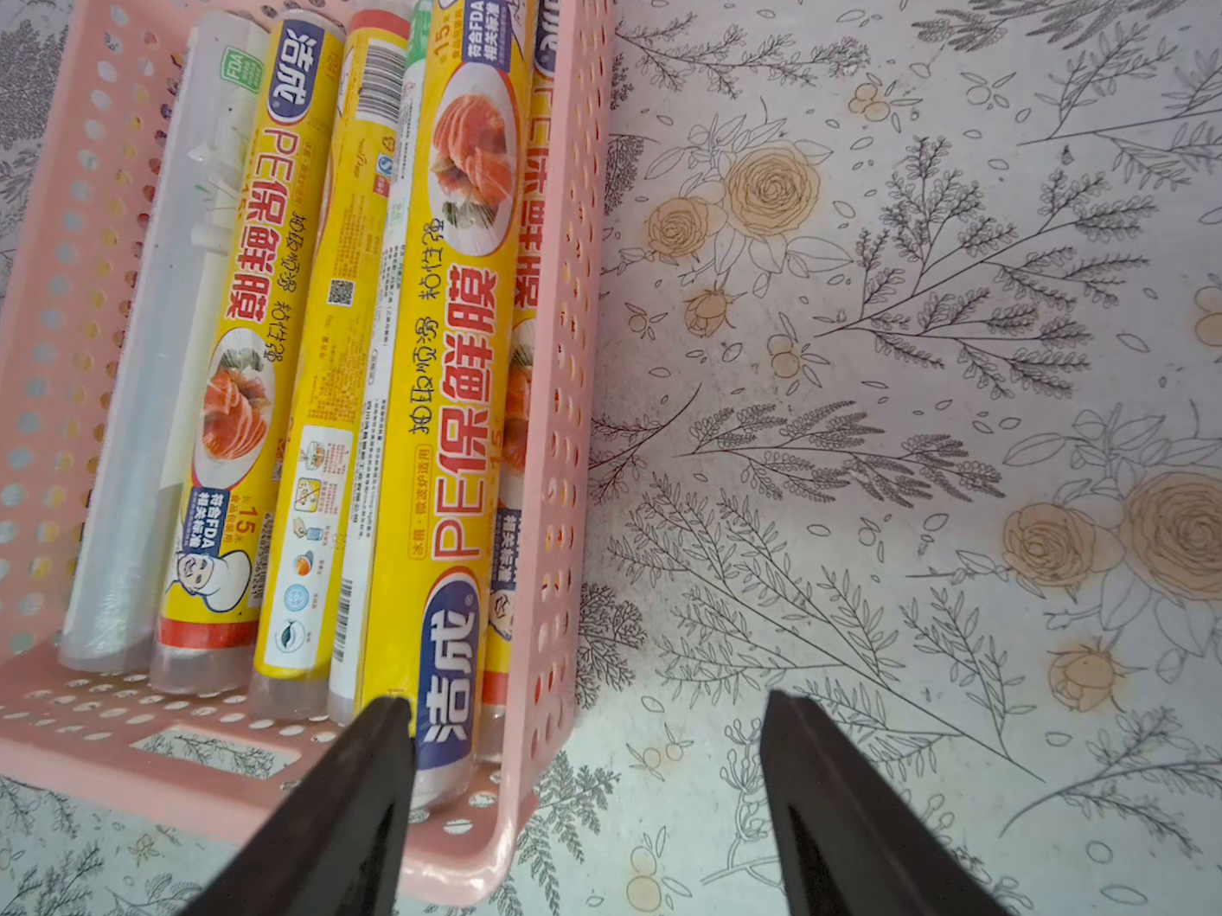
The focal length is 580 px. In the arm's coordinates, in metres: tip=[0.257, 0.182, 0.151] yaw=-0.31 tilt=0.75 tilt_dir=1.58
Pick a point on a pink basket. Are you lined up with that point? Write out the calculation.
Pink basket: pixel (9, 712)
Going straight down, the gripper lands at: (687, 640)
Offset right in the picture ≈ -0.261 m
Offset up in the picture ≈ -0.030 m
Picture right, in the arm's axes = (cos(yaw), sin(yaw)) = (cos(-0.31), sin(-0.31)) = (0.952, -0.305)
Picture up, in the arm's axes = (-sin(yaw), cos(yaw)) = (0.305, 0.952)
Move = offset right · picture right + offset up · picture up = -0.261 · (0.952, -0.305) + (-0.030) · (0.305, 0.952) = (-0.258, 0.051) m
Target = tip + move = (0.257, 0.182) + (-0.258, 0.051) = (-0.001, 0.233) m
Length of the move = √((-0.258)² + 0.051²) = 0.263 m
Lined up (within 0.02 m)? 0.263 ≥ 0.02, so no
